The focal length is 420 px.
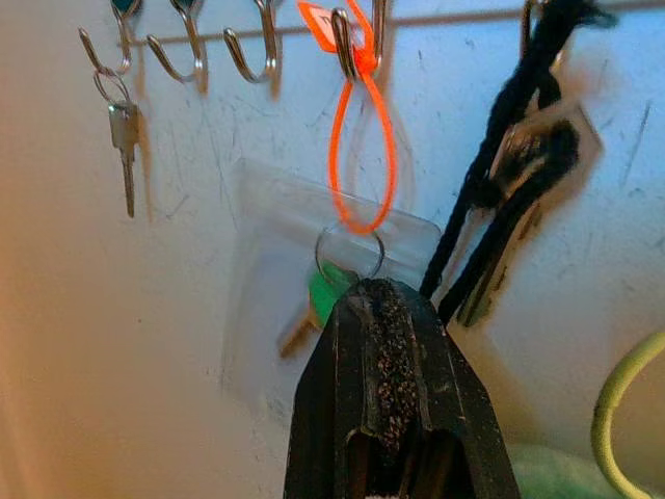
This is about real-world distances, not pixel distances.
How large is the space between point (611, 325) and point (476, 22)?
6.8 centimetres

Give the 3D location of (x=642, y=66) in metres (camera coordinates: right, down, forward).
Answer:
(0.054, -0.032, 0.073)

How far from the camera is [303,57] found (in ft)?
0.37

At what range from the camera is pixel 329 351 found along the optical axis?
0.08 m

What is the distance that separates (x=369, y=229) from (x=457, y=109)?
0.04m

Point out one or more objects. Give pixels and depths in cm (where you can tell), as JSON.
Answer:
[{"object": "clear pouch", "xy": [265, 282]}, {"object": "black-corded tag", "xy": [536, 156], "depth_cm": 8.5}, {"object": "green key", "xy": [324, 294], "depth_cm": 12.7}]

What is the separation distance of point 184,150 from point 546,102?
0.13 m

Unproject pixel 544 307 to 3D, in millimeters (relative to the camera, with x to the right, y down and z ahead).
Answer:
(47, 13, 93)

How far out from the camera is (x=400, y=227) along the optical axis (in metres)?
0.11

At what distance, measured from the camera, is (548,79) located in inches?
3.14

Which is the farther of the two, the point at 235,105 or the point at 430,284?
the point at 235,105

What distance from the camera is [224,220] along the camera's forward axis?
157mm

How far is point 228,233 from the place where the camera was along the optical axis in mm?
158

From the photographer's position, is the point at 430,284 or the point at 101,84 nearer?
the point at 430,284

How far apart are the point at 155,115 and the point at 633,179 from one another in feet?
0.52

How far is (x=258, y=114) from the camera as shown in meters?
0.13

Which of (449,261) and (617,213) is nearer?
(617,213)

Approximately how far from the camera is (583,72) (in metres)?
0.08
